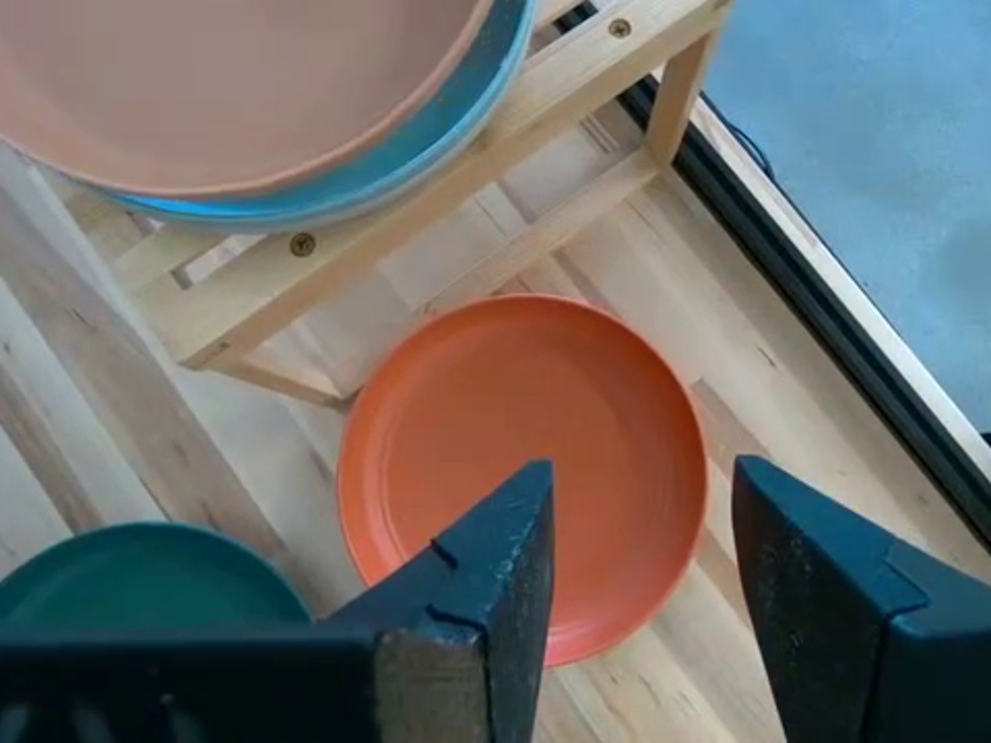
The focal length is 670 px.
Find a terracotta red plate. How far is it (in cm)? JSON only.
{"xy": [523, 380], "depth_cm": 38.5}
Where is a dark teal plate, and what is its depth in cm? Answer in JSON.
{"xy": [139, 576], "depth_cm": 35.4}
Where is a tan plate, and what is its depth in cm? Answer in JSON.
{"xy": [197, 100], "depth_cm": 21.2}
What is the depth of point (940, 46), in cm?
140.5
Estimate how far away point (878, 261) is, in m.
1.319
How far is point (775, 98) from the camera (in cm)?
136.1
